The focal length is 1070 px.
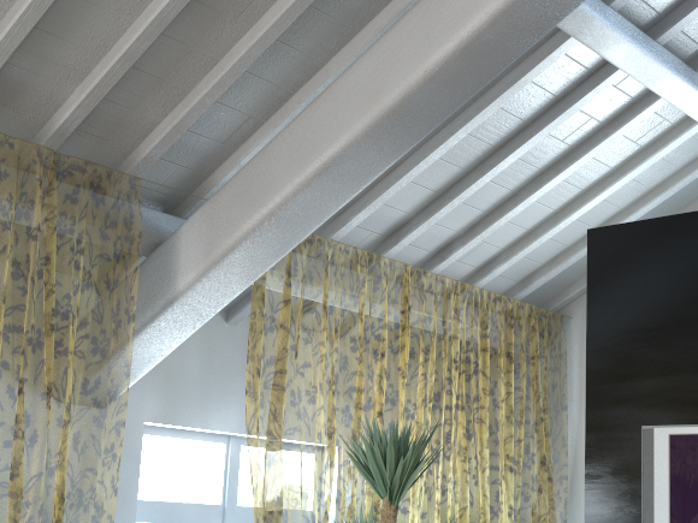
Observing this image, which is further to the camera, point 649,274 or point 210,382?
point 210,382

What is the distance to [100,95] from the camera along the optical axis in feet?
14.2

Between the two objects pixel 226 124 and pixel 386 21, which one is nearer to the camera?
pixel 386 21

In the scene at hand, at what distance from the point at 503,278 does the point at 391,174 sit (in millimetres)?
1596

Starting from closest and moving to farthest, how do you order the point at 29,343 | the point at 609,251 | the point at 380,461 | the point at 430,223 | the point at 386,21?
the point at 380,461
the point at 386,21
the point at 609,251
the point at 430,223
the point at 29,343

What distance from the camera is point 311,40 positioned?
449cm

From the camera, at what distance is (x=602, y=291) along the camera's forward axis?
5.09 metres

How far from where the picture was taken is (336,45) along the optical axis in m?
4.55

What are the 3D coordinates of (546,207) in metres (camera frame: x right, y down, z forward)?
(1.14, -0.31, 6.15)

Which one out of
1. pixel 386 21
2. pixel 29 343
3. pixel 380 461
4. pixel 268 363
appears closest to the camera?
pixel 380 461

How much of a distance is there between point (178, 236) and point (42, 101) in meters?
0.84

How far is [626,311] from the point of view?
4.98 m

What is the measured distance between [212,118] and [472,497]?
936 cm

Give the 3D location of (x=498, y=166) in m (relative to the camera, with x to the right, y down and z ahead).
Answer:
(0.77, -0.49, 5.55)

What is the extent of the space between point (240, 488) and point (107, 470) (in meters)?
3.48

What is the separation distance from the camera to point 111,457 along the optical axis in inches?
381

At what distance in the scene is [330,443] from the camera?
16.4 meters

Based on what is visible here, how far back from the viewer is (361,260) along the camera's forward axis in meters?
11.9

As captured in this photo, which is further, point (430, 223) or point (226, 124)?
point (430, 223)

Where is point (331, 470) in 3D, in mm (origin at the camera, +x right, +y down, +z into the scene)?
(-258, 3096, 15632)

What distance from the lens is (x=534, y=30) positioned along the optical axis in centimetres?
394

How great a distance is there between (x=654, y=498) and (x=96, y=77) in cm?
294

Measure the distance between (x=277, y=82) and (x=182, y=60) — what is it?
0.46 metres
